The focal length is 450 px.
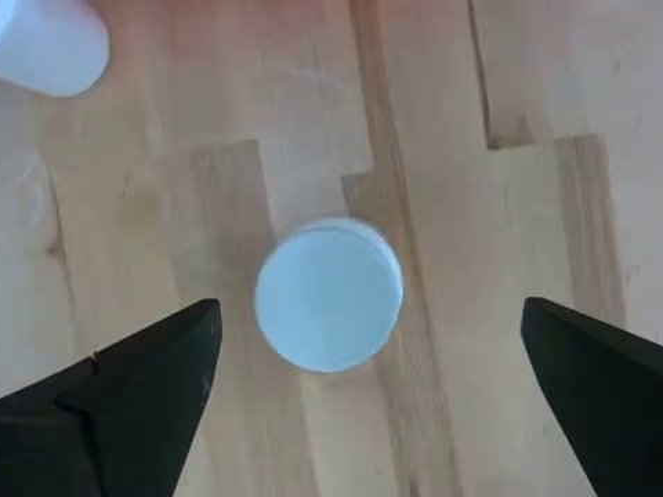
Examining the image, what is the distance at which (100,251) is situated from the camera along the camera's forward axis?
0.19 metres

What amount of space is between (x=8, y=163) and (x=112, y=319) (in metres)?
0.08

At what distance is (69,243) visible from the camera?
0.623ft

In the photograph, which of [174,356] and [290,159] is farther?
[290,159]

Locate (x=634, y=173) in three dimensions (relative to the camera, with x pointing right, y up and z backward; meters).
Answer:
(0.117, 0.029, -0.169)

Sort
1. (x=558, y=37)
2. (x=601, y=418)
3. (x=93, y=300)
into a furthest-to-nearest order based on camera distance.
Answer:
1. (x=93, y=300)
2. (x=558, y=37)
3. (x=601, y=418)

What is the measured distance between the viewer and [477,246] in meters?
0.18

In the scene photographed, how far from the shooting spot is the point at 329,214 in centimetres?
18.0

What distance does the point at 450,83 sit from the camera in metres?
0.17

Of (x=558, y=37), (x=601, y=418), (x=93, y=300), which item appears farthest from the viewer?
(x=93, y=300)

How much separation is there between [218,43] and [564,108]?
0.448 feet

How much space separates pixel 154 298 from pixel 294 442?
8.4cm

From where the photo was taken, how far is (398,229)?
0.18 metres

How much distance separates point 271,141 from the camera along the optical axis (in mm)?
179

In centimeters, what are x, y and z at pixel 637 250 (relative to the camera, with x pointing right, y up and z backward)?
(11.9, -0.1, -17.1)

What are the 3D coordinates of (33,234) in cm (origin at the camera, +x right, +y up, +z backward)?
(-12.5, 0.6, -19.1)

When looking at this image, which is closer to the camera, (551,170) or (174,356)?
(174,356)

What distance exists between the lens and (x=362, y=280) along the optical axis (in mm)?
111

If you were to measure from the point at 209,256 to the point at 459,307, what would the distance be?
0.339ft

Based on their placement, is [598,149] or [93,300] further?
[93,300]

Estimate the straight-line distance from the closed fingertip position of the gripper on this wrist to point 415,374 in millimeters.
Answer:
83

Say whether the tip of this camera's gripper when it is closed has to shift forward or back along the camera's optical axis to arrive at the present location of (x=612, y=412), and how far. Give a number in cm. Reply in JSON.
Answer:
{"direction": "back", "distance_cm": 3.1}

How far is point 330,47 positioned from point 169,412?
14.5 centimetres

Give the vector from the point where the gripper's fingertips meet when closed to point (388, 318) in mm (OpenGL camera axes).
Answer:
(1, 1, -2)

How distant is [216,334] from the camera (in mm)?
102

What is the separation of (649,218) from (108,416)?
0.19m

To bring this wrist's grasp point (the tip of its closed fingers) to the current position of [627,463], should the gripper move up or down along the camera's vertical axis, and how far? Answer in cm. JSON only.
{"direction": "down", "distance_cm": 1.8}
